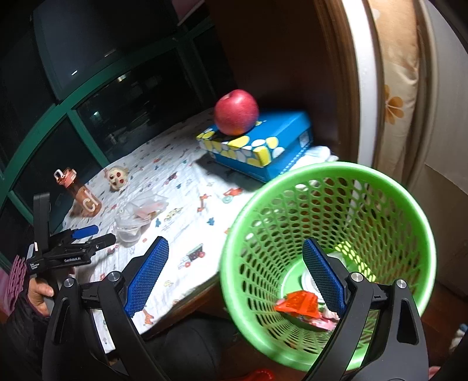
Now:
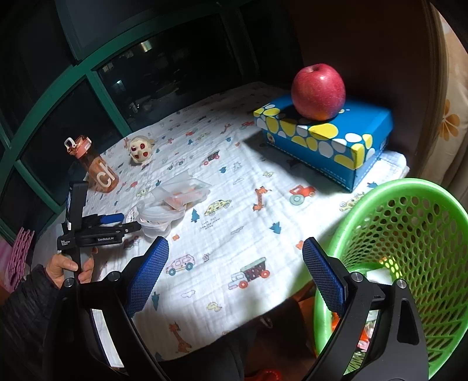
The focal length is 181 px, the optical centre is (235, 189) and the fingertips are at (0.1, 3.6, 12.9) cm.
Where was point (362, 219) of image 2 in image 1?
[265, 202]
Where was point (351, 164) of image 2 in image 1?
[258, 163]
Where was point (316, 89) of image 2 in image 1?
[227, 112]
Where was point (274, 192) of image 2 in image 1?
[213, 196]
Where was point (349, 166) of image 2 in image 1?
[258, 165]
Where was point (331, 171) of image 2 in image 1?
[253, 173]
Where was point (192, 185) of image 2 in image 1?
[156, 201]
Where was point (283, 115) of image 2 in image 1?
[215, 136]
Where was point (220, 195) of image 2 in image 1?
[176, 205]
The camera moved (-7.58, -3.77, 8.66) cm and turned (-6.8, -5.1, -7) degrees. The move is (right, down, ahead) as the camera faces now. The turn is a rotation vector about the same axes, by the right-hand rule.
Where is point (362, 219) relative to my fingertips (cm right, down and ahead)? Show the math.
Same point in image 1: (265, 202)
Lens distortion: too large to triangulate
Depth ≈ 16.0 cm
Right of the camera ≈ 13.9 cm
Down from the camera ≈ 3.3 cm
From the fingertips = (right, down, depth) - fingertips = (13.9, 3.3, 16.0) - (0.1, 3.6, 12.9) = (13.8, -0.3, 3.1) cm
Is that point where the fingertips would close? no
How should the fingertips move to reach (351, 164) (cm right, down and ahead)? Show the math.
Same point in image 1: (258, 163)
Lens distortion: too large to triangulate
Depth ≈ 18.9 cm
Right of the camera ≈ 14.4 cm
Down from the camera ≈ -3.1 cm
From the fingertips = (right, down, depth) - fingertips = (14.4, -3.1, 18.9) - (0.1, 3.6, 12.9) = (14.3, -6.7, 6.0) cm
Is that point where the fingertips would close? no
